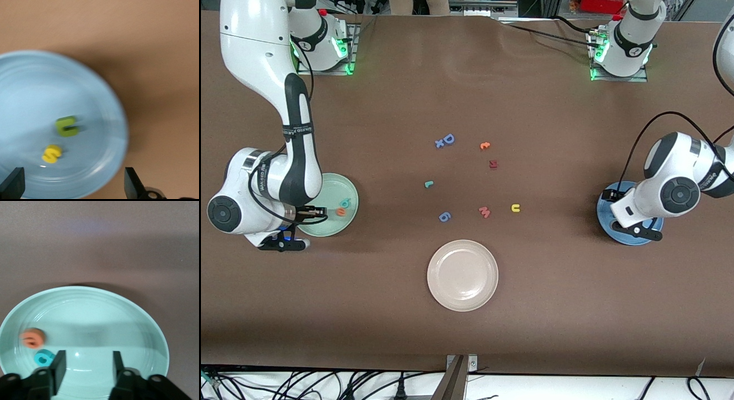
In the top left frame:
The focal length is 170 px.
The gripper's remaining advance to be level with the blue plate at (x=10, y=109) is 42 millimetres.
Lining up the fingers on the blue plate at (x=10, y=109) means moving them 79 millimetres to the left and 56 millimetres up.
